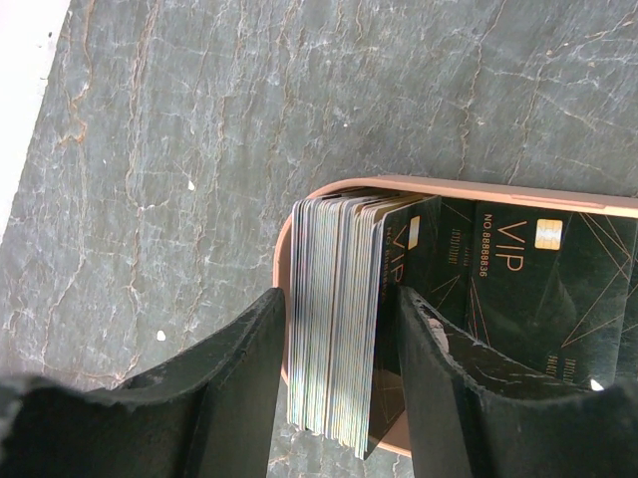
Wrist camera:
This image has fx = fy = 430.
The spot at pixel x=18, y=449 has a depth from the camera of 3.3 cm.
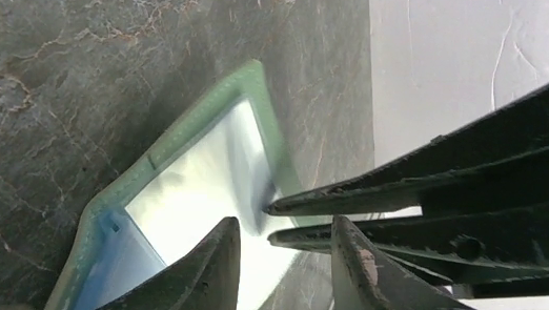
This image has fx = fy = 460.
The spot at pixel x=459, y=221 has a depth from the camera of 15.7 cm.
